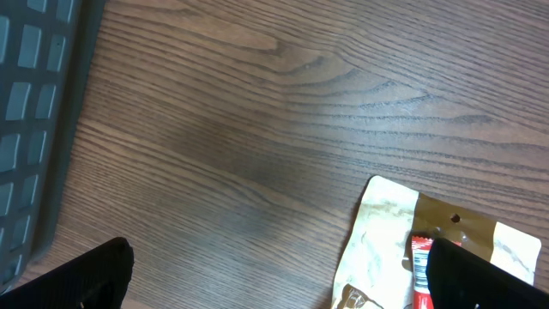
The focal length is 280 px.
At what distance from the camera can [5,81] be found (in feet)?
0.64

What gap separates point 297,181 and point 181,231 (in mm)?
121

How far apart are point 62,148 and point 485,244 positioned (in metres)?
0.39

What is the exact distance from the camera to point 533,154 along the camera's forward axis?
0.750ft

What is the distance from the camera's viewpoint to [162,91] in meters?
0.25

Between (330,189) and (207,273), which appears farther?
(207,273)

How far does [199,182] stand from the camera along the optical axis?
25.7 cm

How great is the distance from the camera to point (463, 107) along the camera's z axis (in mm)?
228

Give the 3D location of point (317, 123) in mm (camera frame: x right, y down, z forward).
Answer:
(36, -28, 240)

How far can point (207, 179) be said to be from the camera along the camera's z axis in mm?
256

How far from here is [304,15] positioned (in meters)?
0.23

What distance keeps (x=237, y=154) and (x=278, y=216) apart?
2.68 inches

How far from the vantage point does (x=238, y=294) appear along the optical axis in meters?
0.27

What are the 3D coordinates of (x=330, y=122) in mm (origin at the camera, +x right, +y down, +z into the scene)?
(47, -28, 239)

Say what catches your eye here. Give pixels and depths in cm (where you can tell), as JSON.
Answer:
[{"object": "red strip", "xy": [418, 258]}, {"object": "pouch", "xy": [377, 232], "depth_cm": 24.5}]

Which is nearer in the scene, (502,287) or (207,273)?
(502,287)

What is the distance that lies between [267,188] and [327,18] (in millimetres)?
153
